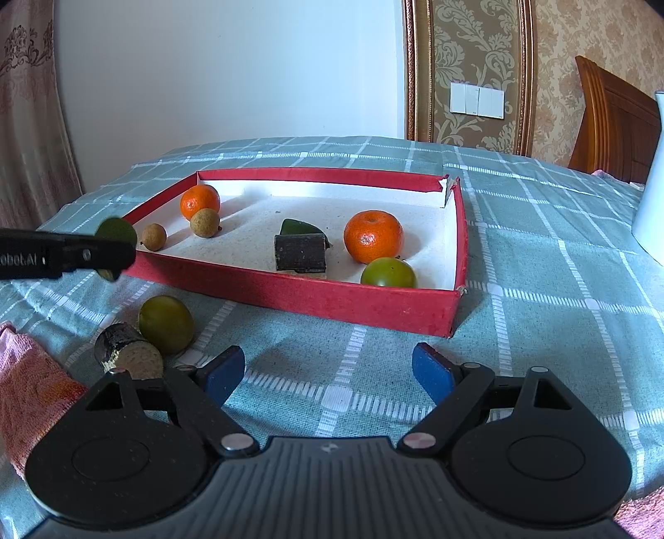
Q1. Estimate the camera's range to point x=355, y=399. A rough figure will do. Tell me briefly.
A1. It's 14 cm away.

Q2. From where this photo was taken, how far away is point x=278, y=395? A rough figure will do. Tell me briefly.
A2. Maybe 15 cm.

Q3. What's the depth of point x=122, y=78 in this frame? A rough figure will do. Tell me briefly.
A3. 73 cm from the camera.

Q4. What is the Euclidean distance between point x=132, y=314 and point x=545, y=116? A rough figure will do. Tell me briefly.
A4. Estimated: 117 cm.

